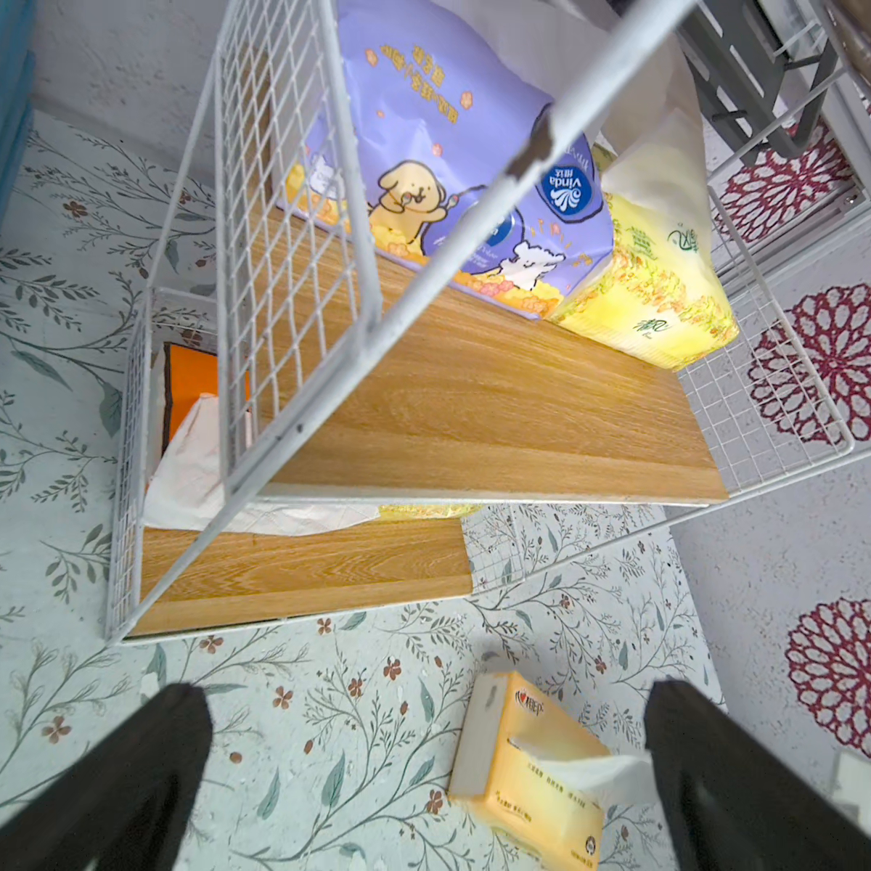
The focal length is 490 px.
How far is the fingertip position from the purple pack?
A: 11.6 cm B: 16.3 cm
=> B
